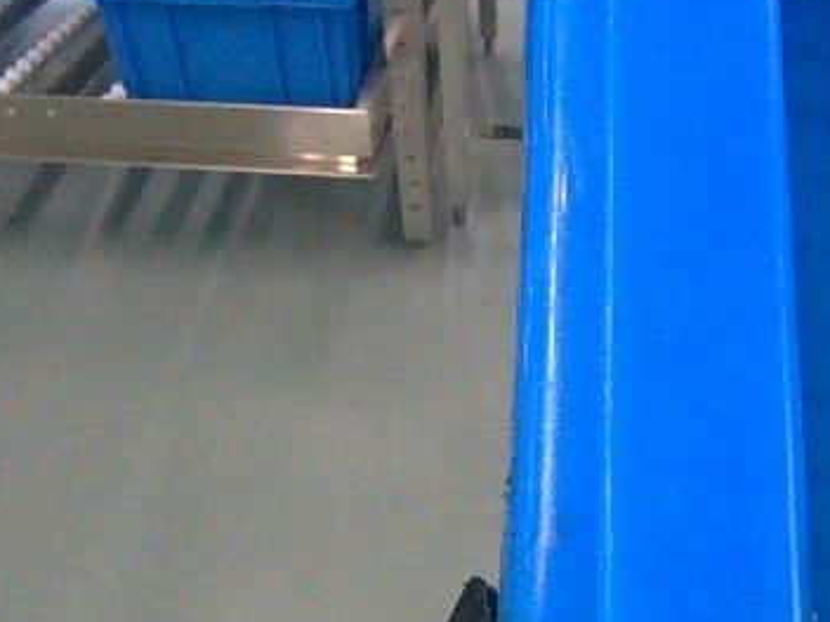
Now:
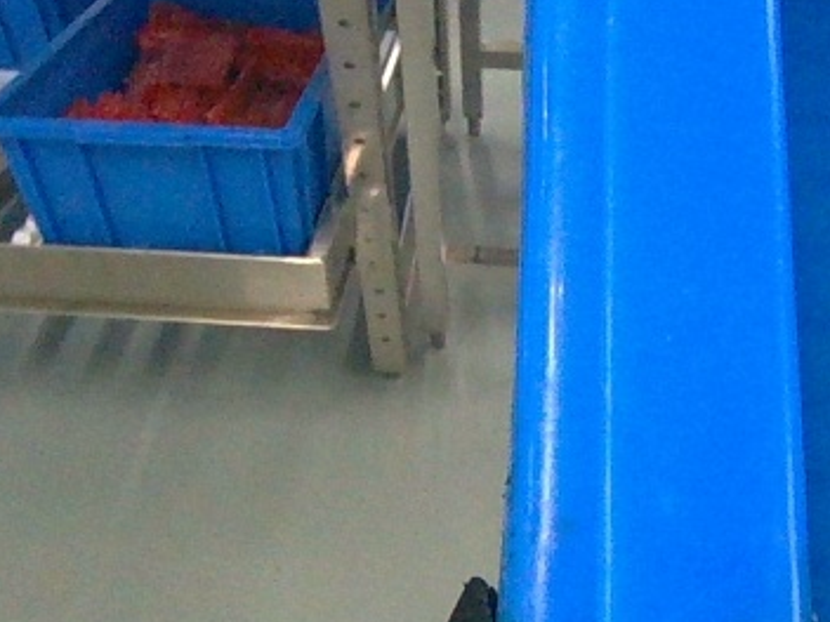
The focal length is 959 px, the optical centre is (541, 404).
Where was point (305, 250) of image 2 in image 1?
[352, 103]
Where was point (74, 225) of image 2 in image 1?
[156, 81]
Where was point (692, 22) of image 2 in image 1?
moved
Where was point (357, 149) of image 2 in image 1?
[397, 21]
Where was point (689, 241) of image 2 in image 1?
moved
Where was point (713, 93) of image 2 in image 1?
moved
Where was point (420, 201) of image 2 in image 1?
[448, 84]
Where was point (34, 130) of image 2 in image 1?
out of view
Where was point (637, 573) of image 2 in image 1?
moved
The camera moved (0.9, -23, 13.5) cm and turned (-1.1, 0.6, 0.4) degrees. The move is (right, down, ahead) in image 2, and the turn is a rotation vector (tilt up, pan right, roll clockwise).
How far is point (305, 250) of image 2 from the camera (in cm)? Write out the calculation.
Same point in image 1: (352, 103)
Lens distortion: small
With the camera's turn undone = (352, 103) rotated by (1.1, -0.6, -0.4) degrees = (338, 83)
Disparity in y = 83 - 250 = -167 px
Pixels from centre = 83 - 404 = -321 px
Depth = (focal length * move down - pixels from centre * move ahead) / disparity = (959 * (-23) - (-321) * 13.5) / (-167) = (-22057 - (-4333.5)) / (-167) = -17723.5 / (-167) = 106.1 cm
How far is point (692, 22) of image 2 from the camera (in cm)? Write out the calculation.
Same point in image 1: it moved, so can't triangulate
Estimated depth ~ 8.1 cm
